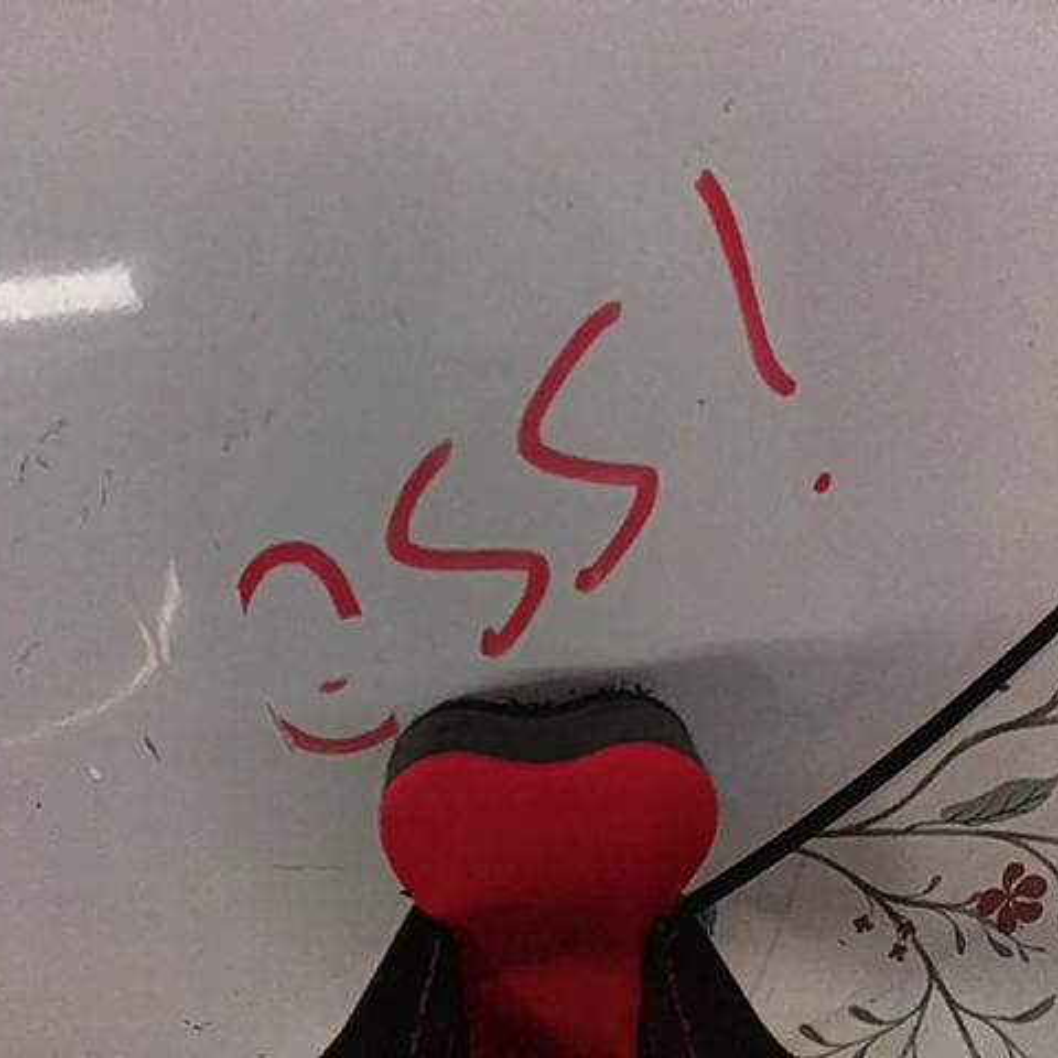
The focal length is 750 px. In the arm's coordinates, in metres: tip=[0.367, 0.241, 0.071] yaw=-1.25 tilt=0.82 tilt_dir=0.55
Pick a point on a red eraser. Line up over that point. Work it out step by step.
Red eraser: at (543, 838)
Where the gripper would land: (552, 909)
Gap right in the picture ~ 0.004 m
Gap up in the picture ~ 0.012 m
Picture right, in the arm's axes = (cos(yaw), sin(yaw)) = (cos(-1.25), sin(-1.25)) = (0.315, -0.949)
Picture up, in the arm's axes = (-sin(yaw), cos(yaw)) = (0.949, 0.315)
Move = gap right * picture right + gap up * picture up = 0.004 * (0.315, -0.949) + 0.012 * (0.949, 0.315) = (0.013, 0.000) m
Goal = tip + move = (0.367, 0.241) + (0.013, 0.000) = (0.380, 0.241) m
Length of the move = sqrt(0.013**2 + 0.000**2) = 0.013 m
Lined up before moving (within 0.02 m)? 0.013 < 0.02, so yes
